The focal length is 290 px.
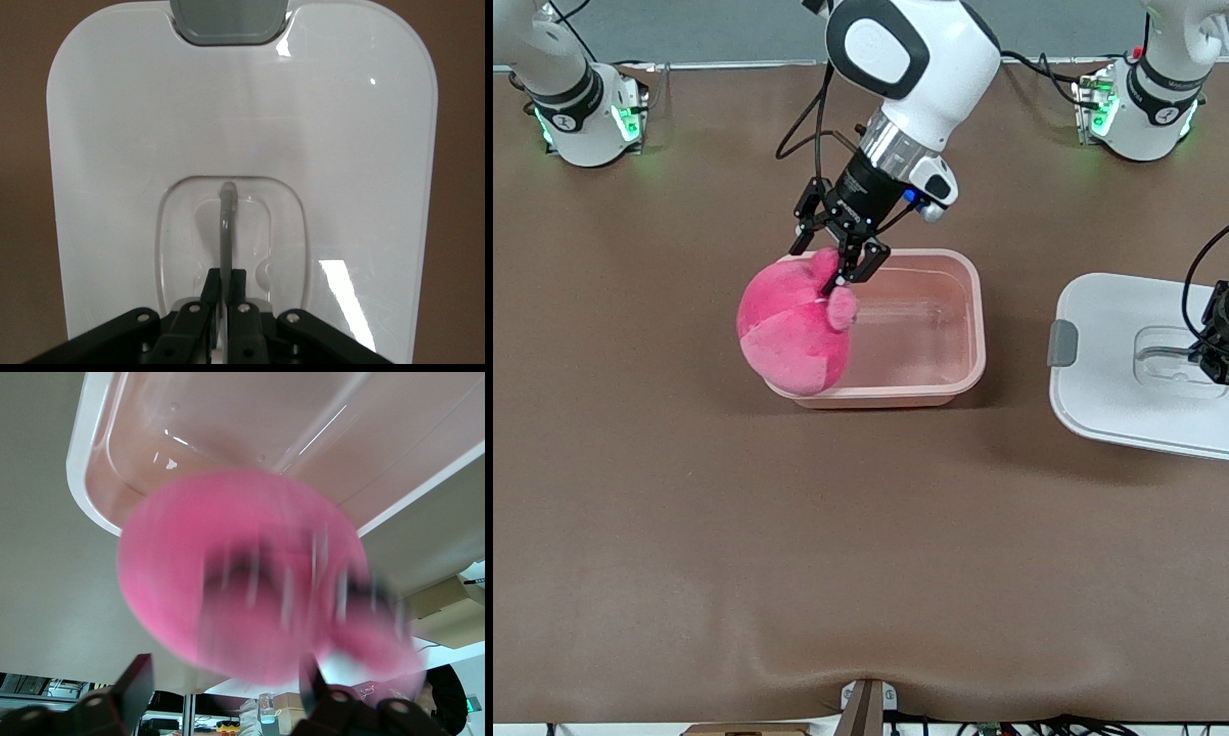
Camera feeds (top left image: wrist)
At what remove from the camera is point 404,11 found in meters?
0.35

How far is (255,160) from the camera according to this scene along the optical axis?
0.549ft

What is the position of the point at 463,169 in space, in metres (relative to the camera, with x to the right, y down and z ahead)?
(0.282, -0.021, 0.375)

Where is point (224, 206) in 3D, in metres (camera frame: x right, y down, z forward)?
(-0.012, 0.012, 0.170)

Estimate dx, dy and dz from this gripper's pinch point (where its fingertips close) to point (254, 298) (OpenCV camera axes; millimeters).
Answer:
(16, 6, 12)

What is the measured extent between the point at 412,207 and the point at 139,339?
5.95 inches

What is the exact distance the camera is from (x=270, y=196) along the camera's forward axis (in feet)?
0.56

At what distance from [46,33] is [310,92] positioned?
0.42 m

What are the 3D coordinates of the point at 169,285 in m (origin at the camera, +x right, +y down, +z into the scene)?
(-0.048, 0.065, 0.187)

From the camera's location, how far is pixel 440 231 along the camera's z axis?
39.2 centimetres

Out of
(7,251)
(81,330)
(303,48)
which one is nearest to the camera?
(303,48)

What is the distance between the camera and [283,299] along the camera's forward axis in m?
0.18

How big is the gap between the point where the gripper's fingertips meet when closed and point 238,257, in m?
0.02

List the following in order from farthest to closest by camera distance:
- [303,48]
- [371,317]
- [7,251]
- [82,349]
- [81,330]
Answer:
1. [7,251]
2. [81,330]
3. [371,317]
4. [303,48]
5. [82,349]

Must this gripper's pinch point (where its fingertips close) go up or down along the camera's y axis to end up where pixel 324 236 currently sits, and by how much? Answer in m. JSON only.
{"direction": "up", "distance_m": 0.032}

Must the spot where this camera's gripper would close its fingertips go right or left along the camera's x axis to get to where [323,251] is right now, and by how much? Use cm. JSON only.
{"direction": "right", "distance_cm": 5.7}

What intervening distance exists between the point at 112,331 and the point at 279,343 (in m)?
0.06

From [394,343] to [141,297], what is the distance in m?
0.16

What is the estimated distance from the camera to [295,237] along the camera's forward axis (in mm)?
172

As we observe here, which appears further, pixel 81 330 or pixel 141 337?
pixel 81 330

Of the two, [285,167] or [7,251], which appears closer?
[285,167]

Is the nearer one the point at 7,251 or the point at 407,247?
the point at 407,247

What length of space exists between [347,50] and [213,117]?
0.08 m

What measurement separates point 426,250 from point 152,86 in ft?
1.33

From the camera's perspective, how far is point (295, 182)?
0.548 feet

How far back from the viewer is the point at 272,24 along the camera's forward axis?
151mm

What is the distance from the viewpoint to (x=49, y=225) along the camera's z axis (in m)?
0.43
